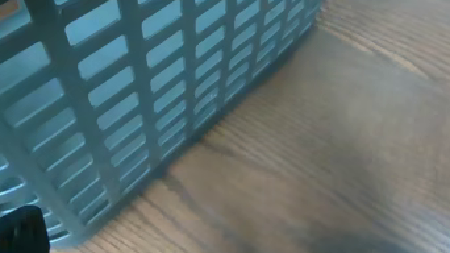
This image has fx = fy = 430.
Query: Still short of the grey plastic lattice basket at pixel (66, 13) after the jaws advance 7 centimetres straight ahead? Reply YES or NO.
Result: YES.
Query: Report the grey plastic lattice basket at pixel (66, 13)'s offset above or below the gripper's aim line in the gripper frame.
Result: Up 2.2 centimetres.
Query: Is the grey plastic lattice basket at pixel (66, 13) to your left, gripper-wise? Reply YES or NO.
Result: YES.
